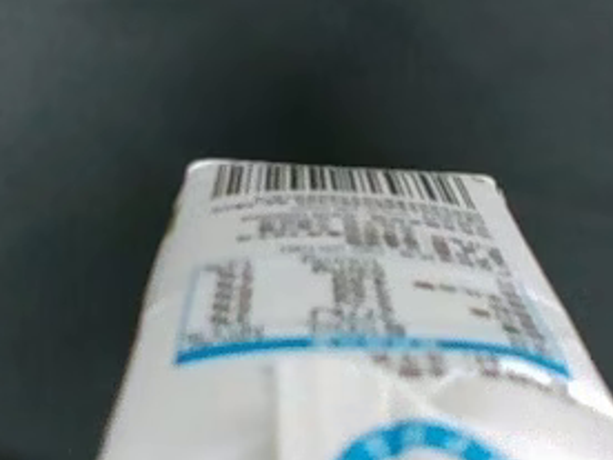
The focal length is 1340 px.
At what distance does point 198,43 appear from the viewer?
12.54 inches

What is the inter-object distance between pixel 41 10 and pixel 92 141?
1.23 inches

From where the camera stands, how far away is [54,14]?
30.5cm

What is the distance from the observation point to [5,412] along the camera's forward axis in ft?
1.030

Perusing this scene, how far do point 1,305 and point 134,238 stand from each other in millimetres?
35

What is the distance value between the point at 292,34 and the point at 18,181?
0.073 m

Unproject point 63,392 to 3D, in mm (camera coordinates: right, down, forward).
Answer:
(-58, 39, 321)

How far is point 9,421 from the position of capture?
1.033 ft

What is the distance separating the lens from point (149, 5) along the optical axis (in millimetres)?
313

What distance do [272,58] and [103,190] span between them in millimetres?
51

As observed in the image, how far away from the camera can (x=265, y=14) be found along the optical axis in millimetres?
323

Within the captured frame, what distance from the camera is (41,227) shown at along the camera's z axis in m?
0.313

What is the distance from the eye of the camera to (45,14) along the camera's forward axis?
0.997ft

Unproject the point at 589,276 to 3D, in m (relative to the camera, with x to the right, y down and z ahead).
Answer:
(0.083, 0.014, 0.393)

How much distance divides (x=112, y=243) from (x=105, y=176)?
0.052 ft

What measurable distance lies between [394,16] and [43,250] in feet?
0.335

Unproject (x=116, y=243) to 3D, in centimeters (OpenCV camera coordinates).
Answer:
(-4.5, 0.3, 32.1)

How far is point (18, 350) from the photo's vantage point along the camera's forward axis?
31.4cm
